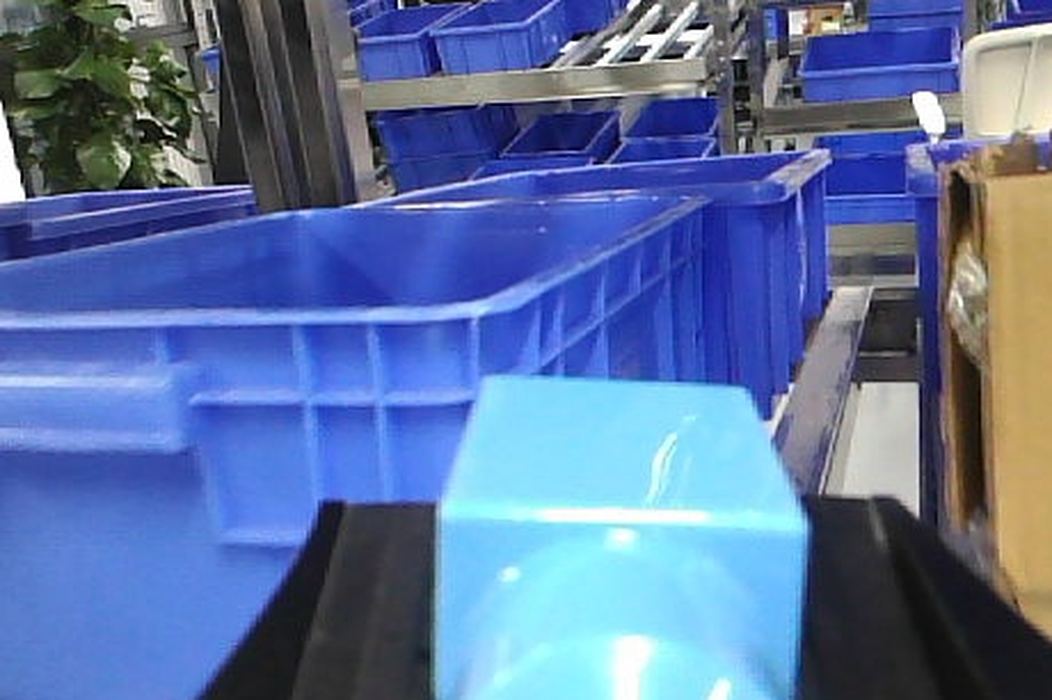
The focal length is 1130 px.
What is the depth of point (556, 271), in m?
0.43
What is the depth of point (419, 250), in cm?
81.6
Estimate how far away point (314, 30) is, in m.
1.09
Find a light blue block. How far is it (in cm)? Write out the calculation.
Location: (620, 545)
Endpoints: (437, 618), (799, 618)
Apparent span = 799 - 437 = 362 px
Actual span: about 3.0 cm
Depth = focal length * actual span / apparent span = 1130 * 3.0 / 362 = 9.4 cm
